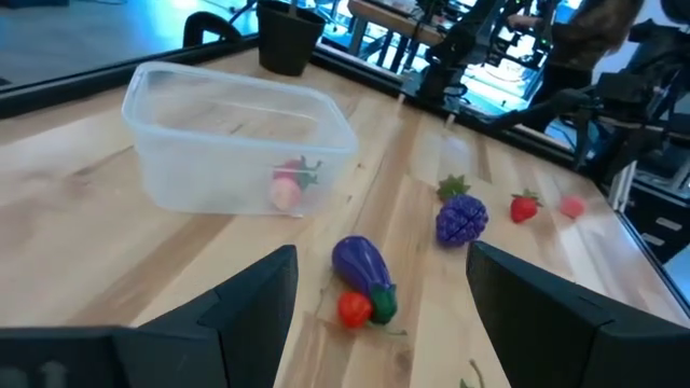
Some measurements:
range to the eggplant at pixel <363, 265> from gripper tips: 16.5cm.
